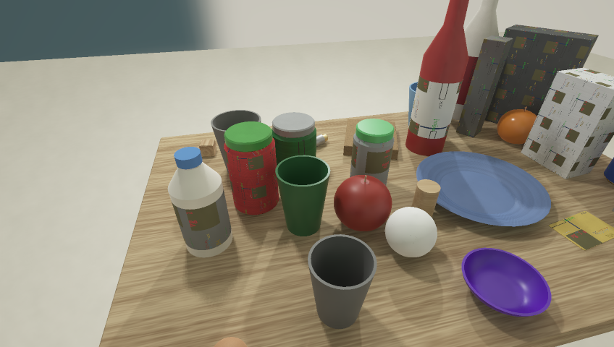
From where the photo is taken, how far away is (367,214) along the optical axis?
1.402 ft

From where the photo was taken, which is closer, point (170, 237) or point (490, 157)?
point (170, 237)

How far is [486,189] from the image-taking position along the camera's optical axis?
547 mm

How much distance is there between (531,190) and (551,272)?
16.3 centimetres

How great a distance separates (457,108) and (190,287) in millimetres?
692

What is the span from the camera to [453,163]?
60.2cm

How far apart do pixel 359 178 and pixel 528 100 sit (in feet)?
1.648

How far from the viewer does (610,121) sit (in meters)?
0.519

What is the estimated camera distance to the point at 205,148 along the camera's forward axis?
632 millimetres

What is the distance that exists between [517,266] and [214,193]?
1.278 feet

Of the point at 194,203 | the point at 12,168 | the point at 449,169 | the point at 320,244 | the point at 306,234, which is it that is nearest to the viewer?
the point at 320,244

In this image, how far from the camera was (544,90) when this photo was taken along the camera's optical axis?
2.178 ft

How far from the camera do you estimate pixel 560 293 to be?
387 mm

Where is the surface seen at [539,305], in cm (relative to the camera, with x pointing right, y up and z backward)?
(26.0, -14.8, -35.6)

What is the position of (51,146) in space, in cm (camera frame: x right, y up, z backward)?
(-187.2, 19.9, -232.6)

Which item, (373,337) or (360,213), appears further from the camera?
(360,213)

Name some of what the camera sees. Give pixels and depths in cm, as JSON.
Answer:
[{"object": "box", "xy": [573, 123], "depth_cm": 54.6}, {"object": "jar", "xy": [372, 149], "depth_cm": 48.4}, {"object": "cup", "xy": [303, 197], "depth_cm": 41.1}]

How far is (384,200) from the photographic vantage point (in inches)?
17.09
